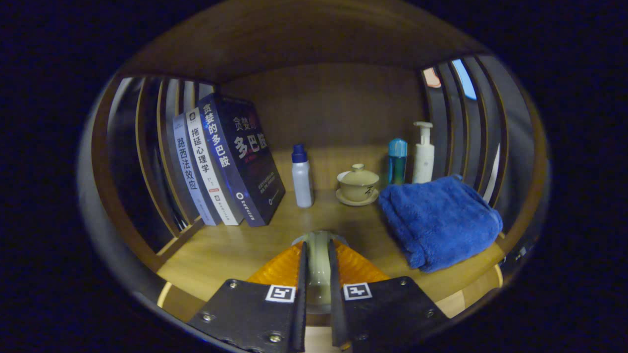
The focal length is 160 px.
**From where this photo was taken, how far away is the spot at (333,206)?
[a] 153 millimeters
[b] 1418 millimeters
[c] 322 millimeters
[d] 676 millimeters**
c

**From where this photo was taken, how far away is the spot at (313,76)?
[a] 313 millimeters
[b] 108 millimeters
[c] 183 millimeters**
a

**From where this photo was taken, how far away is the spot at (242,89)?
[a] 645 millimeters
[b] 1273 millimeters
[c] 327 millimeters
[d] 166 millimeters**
c

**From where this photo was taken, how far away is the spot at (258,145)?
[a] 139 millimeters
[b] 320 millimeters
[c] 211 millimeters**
b

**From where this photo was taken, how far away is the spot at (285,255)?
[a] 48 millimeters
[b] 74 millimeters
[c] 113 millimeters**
c

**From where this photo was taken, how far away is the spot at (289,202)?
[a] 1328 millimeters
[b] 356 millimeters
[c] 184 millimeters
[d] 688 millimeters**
b

